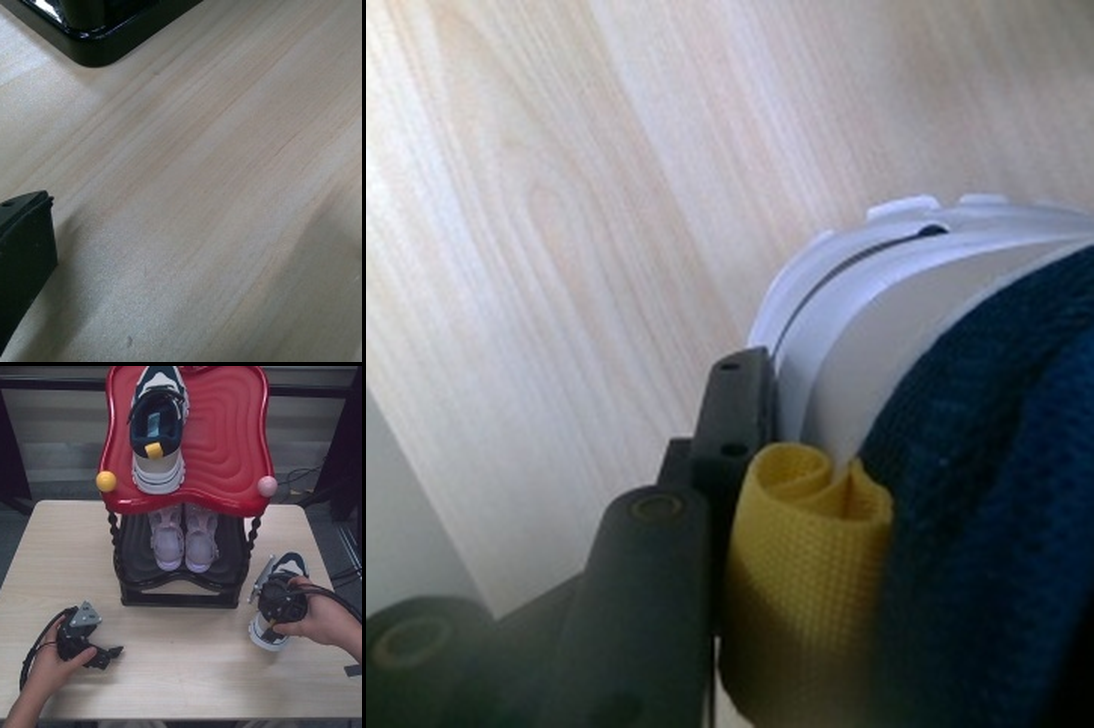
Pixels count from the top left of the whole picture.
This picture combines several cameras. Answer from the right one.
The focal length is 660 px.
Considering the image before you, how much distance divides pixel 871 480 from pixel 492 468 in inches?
6.23

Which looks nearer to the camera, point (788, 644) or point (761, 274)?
point (788, 644)

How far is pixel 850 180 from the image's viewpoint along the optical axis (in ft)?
0.584

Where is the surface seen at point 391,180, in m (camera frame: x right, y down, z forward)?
(-0.095, -0.052, 0.193)

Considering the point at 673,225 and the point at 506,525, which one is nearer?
the point at 673,225

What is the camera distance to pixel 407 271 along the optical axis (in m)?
0.196

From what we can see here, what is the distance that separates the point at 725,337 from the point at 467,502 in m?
0.094

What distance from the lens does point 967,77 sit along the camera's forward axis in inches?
6.66

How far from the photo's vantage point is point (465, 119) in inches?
7.38

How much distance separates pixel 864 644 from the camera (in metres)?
0.066

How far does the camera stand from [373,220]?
19.5cm

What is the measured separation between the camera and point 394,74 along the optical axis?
0.187 metres

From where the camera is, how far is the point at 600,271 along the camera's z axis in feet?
0.625

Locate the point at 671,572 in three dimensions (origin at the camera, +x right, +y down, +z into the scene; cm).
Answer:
(-0.6, 2.0, 6.5)

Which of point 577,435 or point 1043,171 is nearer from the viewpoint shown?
point 1043,171

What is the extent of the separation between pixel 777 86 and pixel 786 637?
0.149 meters

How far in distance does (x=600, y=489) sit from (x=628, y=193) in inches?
3.45
